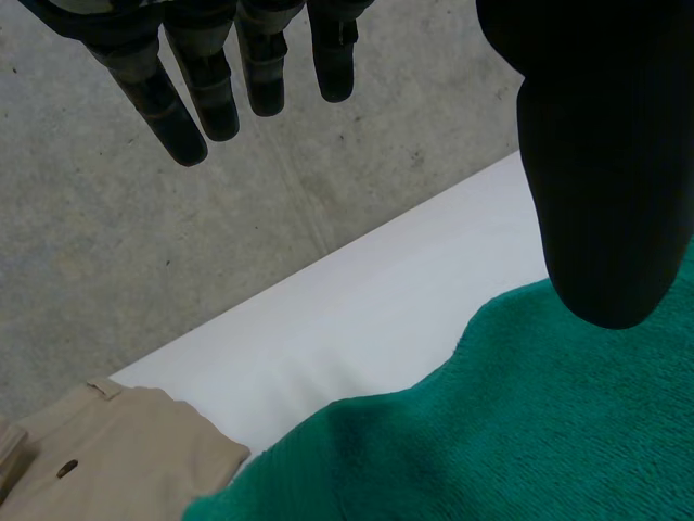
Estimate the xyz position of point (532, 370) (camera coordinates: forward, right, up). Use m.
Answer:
(0.230, 0.100, -0.058)

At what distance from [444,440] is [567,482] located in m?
0.057

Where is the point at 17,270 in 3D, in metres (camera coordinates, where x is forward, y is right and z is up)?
(0.523, -0.409, -0.008)

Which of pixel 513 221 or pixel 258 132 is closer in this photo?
pixel 513 221

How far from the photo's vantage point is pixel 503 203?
545 mm

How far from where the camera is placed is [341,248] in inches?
26.30

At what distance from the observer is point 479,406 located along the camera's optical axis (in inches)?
8.76

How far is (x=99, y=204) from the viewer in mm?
543

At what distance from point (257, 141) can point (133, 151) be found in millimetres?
162

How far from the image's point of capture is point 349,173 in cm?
66.9

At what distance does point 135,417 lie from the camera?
365 millimetres

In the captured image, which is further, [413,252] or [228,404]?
[413,252]

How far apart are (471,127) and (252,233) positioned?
42.1cm

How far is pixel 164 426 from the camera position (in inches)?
13.25

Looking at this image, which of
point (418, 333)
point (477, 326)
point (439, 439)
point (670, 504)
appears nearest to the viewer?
point (670, 504)

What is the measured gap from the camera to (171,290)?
59.6 centimetres

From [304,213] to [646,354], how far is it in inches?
19.87
